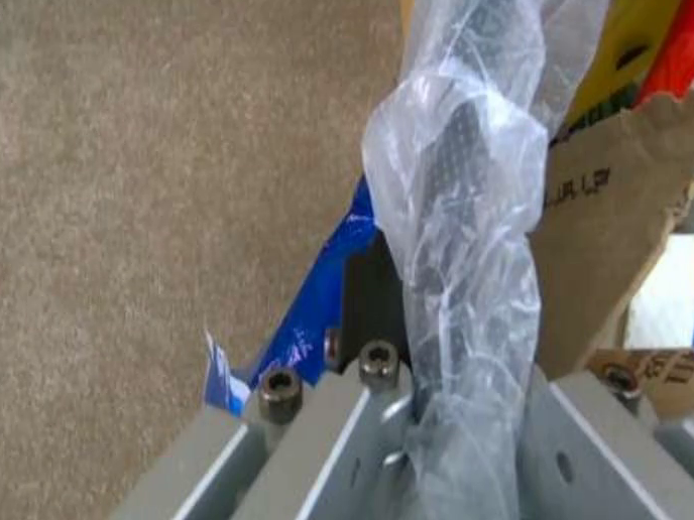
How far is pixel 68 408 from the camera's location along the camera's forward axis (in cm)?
40.4

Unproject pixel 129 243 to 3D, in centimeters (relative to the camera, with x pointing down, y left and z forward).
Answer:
(-1.1, 19.4, 44.6)

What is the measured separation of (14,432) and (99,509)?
0.276 ft

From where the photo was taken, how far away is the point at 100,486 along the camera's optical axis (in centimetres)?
39.0

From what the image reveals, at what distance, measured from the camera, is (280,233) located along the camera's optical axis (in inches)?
17.98

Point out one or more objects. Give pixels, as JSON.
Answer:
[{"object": "crinkly bag", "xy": [462, 209]}]

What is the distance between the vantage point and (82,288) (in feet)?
1.416

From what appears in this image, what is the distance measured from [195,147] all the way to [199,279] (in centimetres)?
10.2

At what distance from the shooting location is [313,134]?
48.7 centimetres

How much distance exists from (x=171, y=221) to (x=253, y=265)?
0.269ft

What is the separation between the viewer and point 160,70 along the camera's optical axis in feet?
1.630

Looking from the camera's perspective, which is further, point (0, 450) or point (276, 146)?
point (276, 146)

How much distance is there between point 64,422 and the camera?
0.401 metres

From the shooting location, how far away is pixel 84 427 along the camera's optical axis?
0.401m

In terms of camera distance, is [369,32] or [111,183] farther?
[369,32]

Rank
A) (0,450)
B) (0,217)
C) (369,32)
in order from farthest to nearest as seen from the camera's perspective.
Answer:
(369,32)
(0,217)
(0,450)

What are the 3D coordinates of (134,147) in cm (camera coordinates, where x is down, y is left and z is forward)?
(-8.0, 20.2, 47.2)

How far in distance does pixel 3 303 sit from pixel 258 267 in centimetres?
21.4
